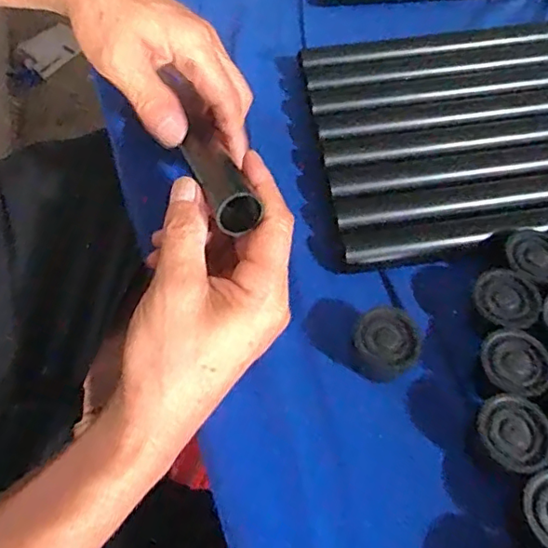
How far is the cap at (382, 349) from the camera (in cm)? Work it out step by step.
Endpoints: (386, 306), (386, 382)
True size ≈ 4.3 cm
Apparent size = 382 − 306 = 76 px
Focal length ≈ 560 px
Depth = focal length × true size / apparent size = 560 × 4.3 / 76 = 31.7 cm
